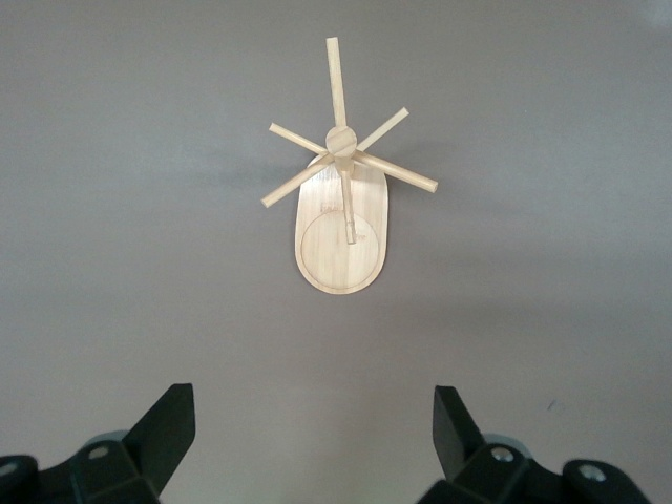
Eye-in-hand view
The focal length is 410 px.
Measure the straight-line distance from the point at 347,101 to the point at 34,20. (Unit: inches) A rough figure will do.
19 in
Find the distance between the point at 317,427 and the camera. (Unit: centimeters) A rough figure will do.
67 cm
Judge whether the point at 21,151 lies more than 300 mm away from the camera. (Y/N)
Y
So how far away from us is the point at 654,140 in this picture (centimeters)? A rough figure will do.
60 cm
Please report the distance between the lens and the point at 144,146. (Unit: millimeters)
615 mm
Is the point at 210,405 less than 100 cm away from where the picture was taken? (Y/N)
Y
